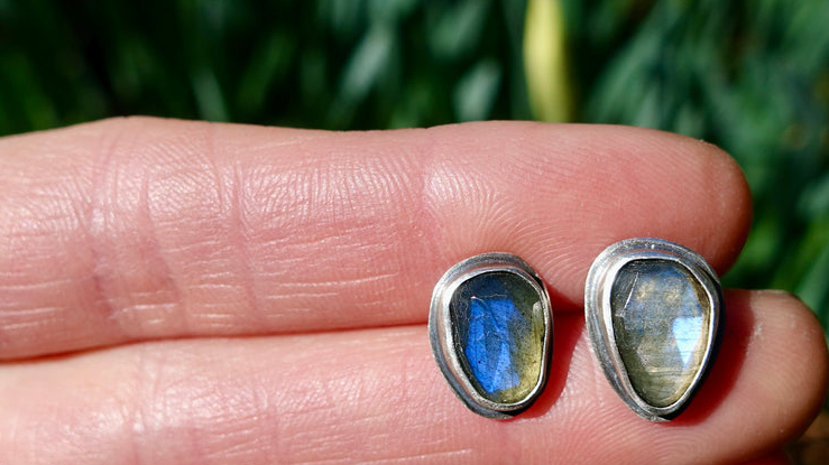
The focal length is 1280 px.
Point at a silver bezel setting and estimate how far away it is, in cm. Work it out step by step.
Position in the image: (608, 321)
Edge pixels: (641, 238), (653, 419)
Apparent size = sqrt((653 - 641)^2 + (419 - 238)^2) = 181 px
True size ≈ 1.4 cm
Depth = focal length * true size / apparent size = 1280 * 1.4 / 181 = 9.9 cm
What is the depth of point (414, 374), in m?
0.103
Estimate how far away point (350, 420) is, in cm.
10.4
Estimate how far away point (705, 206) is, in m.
0.098
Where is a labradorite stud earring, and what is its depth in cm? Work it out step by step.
Position in the image: (653, 323)
Edge pixels: (644, 238), (664, 419)
Apparent size = sqrt((664 - 644)^2 + (419 - 238)^2) = 182 px
True size ≈ 1.4 cm
Depth = focal length * true size / apparent size = 1280 * 1.4 / 182 = 9.8 cm
